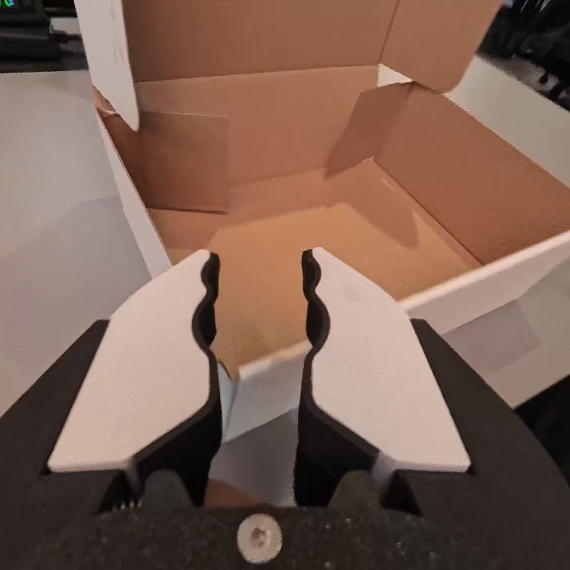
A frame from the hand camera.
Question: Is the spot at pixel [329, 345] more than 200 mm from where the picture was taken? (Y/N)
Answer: N

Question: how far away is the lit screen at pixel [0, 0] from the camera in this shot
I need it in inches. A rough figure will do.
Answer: 17

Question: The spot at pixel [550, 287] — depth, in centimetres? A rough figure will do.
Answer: 39

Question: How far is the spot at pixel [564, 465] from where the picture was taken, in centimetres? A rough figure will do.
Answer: 35

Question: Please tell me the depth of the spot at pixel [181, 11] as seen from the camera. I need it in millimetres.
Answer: 282

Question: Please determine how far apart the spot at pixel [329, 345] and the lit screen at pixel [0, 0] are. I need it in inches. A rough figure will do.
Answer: 25

